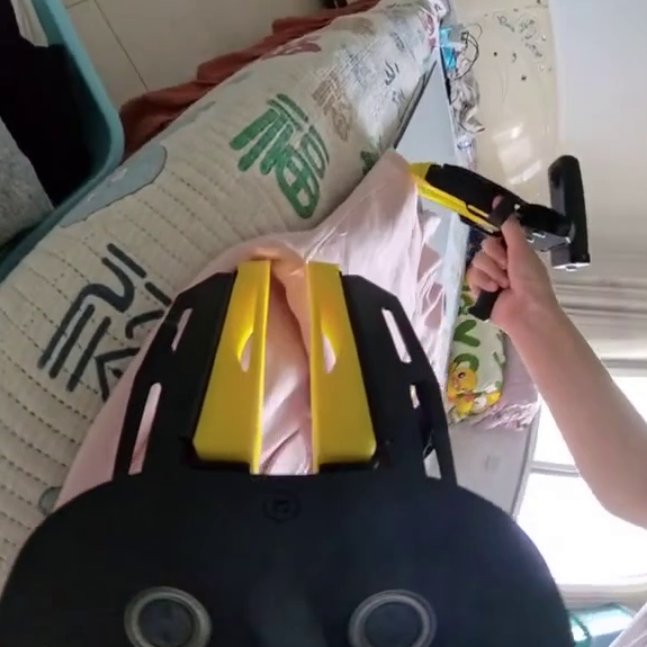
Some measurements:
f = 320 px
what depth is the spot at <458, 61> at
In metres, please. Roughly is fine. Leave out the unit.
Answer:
1.08
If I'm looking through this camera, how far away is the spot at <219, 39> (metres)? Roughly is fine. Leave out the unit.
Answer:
0.64
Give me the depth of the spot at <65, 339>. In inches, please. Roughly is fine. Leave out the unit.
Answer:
5
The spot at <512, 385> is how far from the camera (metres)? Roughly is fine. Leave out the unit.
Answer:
1.62
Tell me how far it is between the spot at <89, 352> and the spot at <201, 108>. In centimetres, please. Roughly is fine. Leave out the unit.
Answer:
24
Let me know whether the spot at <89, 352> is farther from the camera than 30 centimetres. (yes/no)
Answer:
no
